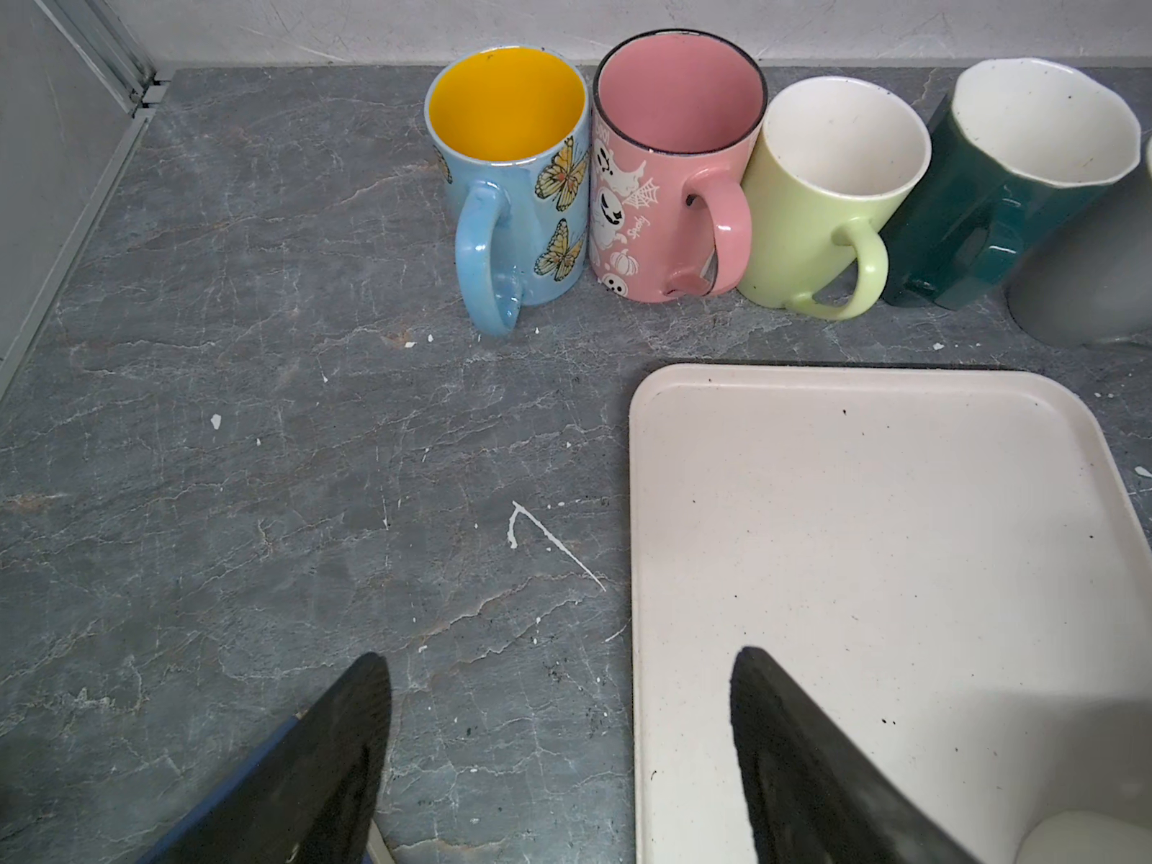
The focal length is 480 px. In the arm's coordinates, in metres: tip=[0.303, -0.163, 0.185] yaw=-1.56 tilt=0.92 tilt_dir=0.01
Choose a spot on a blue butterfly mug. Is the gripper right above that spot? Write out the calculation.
Blue butterfly mug: pixel (510, 97)
Where the gripper would land: (560, 673)
Gap right in the picture ≈ -0.028 m
Gap up in the picture ≈ 0.278 m
Picture right, in the arm's axes = (cos(yaw), sin(yaw)) = (cos(-1.56), sin(-1.56)) = (0.011, -1.000)
Picture up, in the arm's axes = (-sin(yaw), cos(yaw)) = (1.000, 0.011)
Move = gap right × picture right + gap up × picture up = -0.028 × (0.011, -1.000) + 0.278 × (1.000, 0.011) = (0.278, 0.031) m
Target = tip + move = (0.303, -0.163) + (0.278, 0.031) = (0.581, -0.132) m
Length of the move = √(0.278² + 0.031²) = 0.280 m
Lined up (within 0.02 m)? 0.280 ≥ 0.02, so no
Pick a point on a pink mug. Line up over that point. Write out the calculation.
Pink mug: pixel (677, 82)
Where the gripper would land: (560, 673)
Gap right in the picture ≈ 0.067 m
Gap up in the picture ≈ 0.278 m
Picture right, in the arm's axes = (cos(yaw), sin(yaw)) = (cos(-1.56), sin(-1.56)) = (0.011, -1.000)
Picture up, in the arm's axes = (-sin(yaw), cos(yaw)) = (1.000, 0.011)
Move = gap right × picture right + gap up × picture up = 0.067 × (0.011, -1.000) + 0.278 × (1.000, 0.011) = (0.279, -0.064) m
Target = tip + move = (0.303, -0.163) + (0.279, -0.064) = (0.582, -0.227) m
Length of the move = √(0.279² + (-0.064)²) = 0.286 m
Lined up already (within 0.02 m)? 0.286 ≥ 0.02, so no
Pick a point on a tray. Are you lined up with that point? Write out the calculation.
Tray: pixel (884, 523)
Where the gripper would land: (560, 673)
Gap right in the picture ≈ 0.182 m
Gap up in the picture ≈ 0.069 m
Picture right, in the arm's axes = (cos(yaw), sin(yaw)) = (cos(-1.56), sin(-1.56)) = (0.011, -1.000)
Picture up, in the arm's axes = (-sin(yaw), cos(yaw)) = (1.000, 0.011)
Move = gap right × picture right + gap up × picture up = 0.182 × (0.011, -1.000) + 0.069 × (1.000, 0.011) = (0.071, -0.181) m
Target = tip + move = (0.303, -0.163) + (0.071, -0.181) = (0.374, -0.344) m
Length of the move = √(0.071² + (-0.181)²) = 0.194 m
Lined up (within 0.02 m)? 0.194 ≥ 0.02, so no
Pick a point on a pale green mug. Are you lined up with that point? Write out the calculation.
Pale green mug: pixel (841, 157)
Where the gripper would land: (560, 673)
Gap right in the picture ≈ 0.165 m
Gap up in the picture ≈ 0.252 m
Picture right, in the arm's axes = (cos(yaw), sin(yaw)) = (cos(-1.56), sin(-1.56)) = (0.011, -1.000)
Picture up, in the arm's axes = (-sin(yaw), cos(yaw)) = (1.000, 0.011)
Move = gap right × picture right + gap up × picture up = 0.165 × (0.011, -1.000) + 0.252 × (1.000, 0.011) = (0.254, -0.162) m
Target = tip + move = (0.303, -0.163) + (0.254, -0.162) = (0.557, -0.325) m
Length of the move = √(0.254² + (-0.162)²) = 0.301 m
Lined up (within 0.02 m)? 0.301 ≥ 0.02, so no
